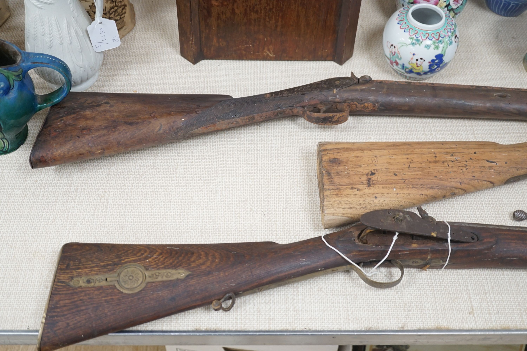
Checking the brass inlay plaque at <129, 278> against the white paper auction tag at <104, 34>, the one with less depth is the brass inlay plaque.
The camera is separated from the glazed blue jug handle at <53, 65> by 34 inches.
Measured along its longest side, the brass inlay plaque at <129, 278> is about 5 inches.
